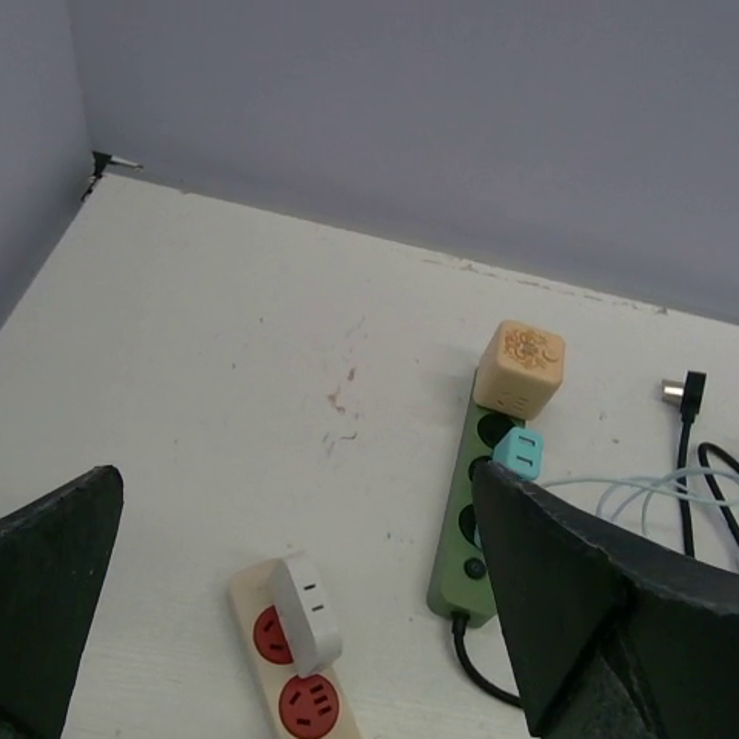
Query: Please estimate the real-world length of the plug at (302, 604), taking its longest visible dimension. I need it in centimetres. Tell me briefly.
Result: Measured along its longest side, the plug at (302, 604) is about 6.4 cm.
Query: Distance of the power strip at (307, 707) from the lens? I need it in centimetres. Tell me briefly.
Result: The power strip at (307, 707) is at a depth of 35.4 cm.
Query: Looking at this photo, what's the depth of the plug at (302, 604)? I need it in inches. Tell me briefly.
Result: Along the camera's viewing axis, the plug at (302, 604) is 13.1 in out.
